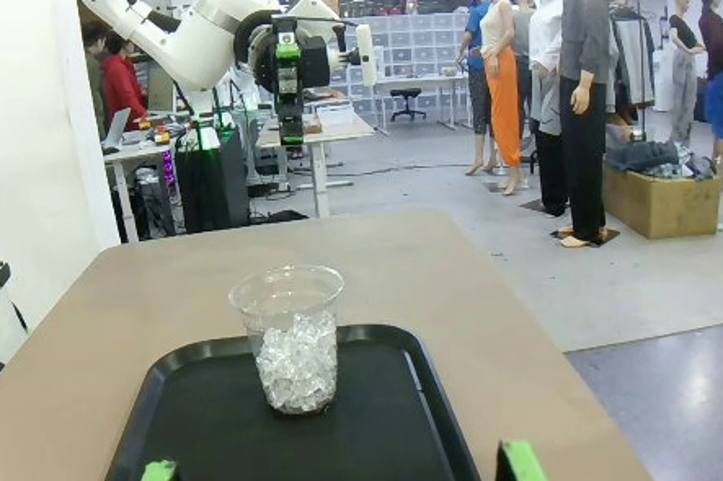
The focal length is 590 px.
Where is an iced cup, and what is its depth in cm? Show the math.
Location: (294, 339)
Edges: (287, 266), (287, 413)
Size in pixels = 413 − 266 = 147 px
Physical size ≈ 11.6 cm
Depth = focal length × physical size ÷ size in pixels = 590 × 11.6 ÷ 147 = 46.6 cm
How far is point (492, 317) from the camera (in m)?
0.562
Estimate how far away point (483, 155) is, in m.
4.587
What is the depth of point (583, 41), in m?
2.555
